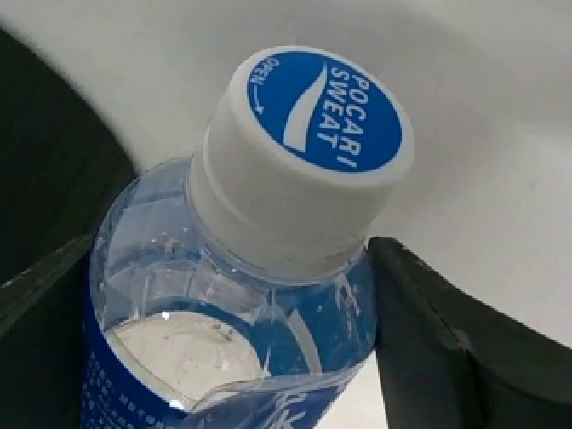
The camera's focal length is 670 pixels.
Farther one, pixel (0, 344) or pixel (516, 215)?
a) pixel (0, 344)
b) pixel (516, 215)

b) pixel (516, 215)

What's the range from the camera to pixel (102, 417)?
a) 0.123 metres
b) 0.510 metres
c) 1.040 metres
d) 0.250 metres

a) 0.123 metres

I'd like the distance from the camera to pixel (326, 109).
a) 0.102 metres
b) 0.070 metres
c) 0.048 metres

a) 0.102 metres

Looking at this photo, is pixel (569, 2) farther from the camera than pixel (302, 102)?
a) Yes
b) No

a) Yes

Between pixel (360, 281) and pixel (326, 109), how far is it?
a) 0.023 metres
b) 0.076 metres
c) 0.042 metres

c) 0.042 metres

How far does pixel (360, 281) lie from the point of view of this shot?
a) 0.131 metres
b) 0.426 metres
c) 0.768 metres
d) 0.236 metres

a) 0.131 metres

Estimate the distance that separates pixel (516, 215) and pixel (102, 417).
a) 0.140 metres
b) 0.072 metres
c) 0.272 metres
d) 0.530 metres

a) 0.140 metres

